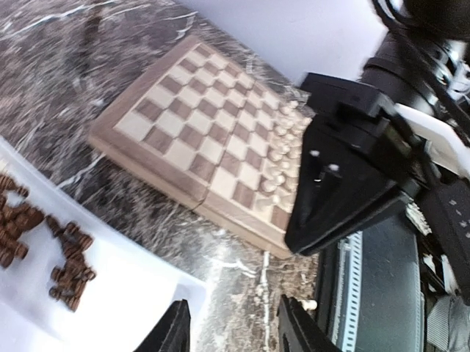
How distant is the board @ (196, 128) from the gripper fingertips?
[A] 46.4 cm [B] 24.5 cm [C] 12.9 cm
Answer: B
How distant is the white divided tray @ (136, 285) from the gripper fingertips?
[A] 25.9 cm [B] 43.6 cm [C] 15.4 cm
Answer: C
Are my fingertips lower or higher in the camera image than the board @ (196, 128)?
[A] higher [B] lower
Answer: B
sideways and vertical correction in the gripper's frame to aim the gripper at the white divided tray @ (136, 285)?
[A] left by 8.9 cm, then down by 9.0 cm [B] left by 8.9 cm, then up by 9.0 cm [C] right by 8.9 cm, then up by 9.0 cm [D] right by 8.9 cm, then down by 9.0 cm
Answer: A
